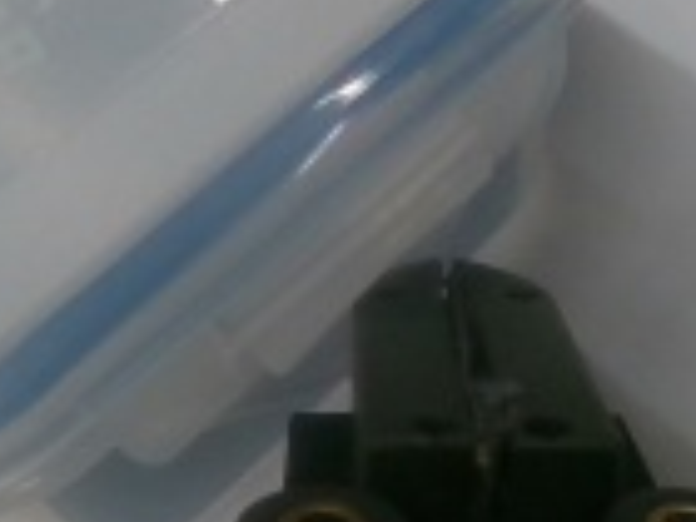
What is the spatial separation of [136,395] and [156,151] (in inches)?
0.81

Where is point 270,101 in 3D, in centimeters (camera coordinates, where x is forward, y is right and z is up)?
(9.1, -0.6, 1.3)

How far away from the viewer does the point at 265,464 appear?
122 mm

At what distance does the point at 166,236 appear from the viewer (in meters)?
0.086

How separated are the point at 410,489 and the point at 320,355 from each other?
44 mm

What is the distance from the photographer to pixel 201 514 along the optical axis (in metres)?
0.123

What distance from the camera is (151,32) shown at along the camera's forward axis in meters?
0.094

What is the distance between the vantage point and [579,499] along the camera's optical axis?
2.98 inches

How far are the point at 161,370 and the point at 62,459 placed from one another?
0.036ft

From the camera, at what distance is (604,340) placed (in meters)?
0.128

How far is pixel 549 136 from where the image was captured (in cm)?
14.5

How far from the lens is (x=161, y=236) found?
0.086 m

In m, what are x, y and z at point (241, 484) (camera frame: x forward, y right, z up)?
(0.124, -0.012, -0.026)

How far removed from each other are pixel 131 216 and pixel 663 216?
0.076 metres

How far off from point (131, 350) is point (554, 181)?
72 mm

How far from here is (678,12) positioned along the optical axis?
0.505 ft

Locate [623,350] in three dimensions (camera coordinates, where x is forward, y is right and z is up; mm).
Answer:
(127, 32, -11)

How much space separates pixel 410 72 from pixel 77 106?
0.028 metres
